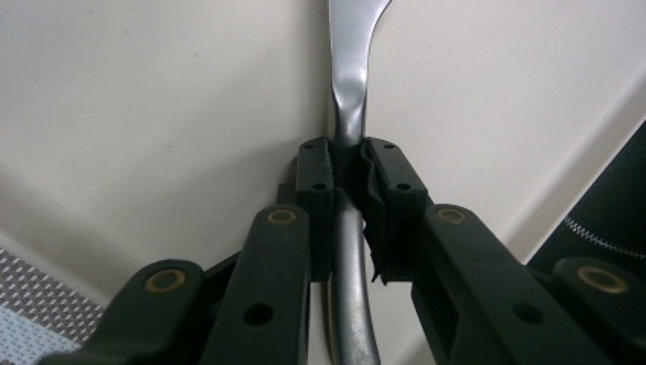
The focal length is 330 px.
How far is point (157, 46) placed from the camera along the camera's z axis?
83mm

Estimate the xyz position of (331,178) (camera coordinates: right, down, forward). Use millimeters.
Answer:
(2, -1, 83)

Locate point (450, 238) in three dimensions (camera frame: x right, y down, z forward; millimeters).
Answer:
(26, 11, 67)

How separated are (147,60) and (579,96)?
18.9 cm

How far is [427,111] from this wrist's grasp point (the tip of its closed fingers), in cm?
4.3

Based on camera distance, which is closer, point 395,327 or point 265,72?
point 265,72

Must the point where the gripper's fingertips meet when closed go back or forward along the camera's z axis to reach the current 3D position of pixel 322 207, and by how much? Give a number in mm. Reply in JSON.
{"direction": "back", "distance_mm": 34}

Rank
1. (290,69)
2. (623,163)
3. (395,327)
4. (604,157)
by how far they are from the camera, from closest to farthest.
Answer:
(290,69), (395,327), (604,157), (623,163)

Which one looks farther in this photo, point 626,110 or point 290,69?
point 626,110

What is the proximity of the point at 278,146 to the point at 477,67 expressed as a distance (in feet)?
0.285

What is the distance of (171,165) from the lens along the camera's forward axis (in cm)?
9.0

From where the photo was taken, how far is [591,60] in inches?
6.31

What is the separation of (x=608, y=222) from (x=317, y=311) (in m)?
0.192

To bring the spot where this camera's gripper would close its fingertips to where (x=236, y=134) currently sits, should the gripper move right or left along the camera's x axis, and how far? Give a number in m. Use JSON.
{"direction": "left", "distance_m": 0.035}

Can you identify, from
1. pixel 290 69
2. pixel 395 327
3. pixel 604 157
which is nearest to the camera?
pixel 290 69

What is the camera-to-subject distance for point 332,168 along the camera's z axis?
0.098m

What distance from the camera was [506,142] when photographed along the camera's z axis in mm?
146

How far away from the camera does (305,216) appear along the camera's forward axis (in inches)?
2.87

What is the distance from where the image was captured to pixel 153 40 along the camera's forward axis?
0.082 meters

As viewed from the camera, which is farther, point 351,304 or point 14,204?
point 351,304

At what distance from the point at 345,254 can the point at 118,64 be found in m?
0.079

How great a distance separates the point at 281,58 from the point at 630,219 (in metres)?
0.235

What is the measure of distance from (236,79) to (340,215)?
0.049 metres

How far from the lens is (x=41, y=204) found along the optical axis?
0.261 ft

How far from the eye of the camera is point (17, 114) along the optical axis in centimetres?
7.4

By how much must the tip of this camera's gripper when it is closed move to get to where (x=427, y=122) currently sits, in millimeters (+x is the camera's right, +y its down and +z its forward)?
(29, -25, 13)

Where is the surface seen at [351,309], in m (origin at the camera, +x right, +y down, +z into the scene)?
(0.009, 0.039, 0.102)
